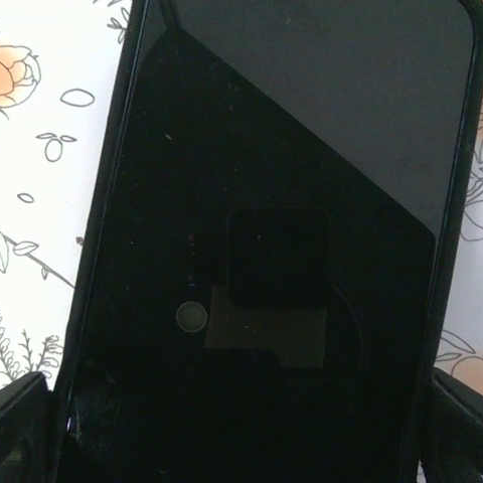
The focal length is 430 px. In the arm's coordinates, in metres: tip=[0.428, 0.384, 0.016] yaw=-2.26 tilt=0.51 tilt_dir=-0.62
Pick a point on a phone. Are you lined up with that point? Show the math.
Phone: at (278, 210)
Where the gripper would land: (236, 399)
Offset right in the picture ≈ 0.008 m
Offset up in the picture ≈ 0.040 m
Picture right, in the arm's axes = (cos(yaw), sin(yaw)) = (cos(-2.26), sin(-2.26)) = (-0.636, -0.772)
Picture up, in the arm's axes = (-sin(yaw), cos(yaw)) = (0.772, -0.636)
Move = offset right × picture right + offset up × picture up = 0.008 × (-0.636, -0.772) + 0.040 × (0.772, -0.636) = (0.026, -0.032) m
Goal = tip + move = (0.428, 0.384) + (0.026, -0.032) = (0.454, 0.352) m
Distance to move = √(0.026² + (-0.032)²) = 0.041 m
Lined up (within 0.02 m)? 0.041 ≥ 0.02, so no
